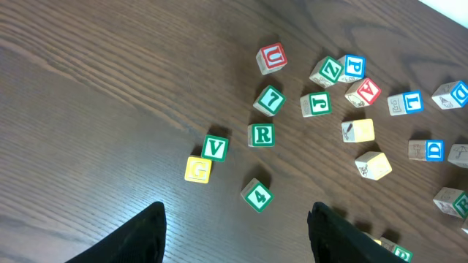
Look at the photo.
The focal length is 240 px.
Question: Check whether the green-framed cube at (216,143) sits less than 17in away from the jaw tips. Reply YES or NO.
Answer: YES

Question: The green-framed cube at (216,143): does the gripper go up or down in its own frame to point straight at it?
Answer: down

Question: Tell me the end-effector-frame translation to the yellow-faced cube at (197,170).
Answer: 1.9in left, 4.1in down and 7.0in forward

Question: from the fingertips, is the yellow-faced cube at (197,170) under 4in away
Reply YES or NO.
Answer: NO

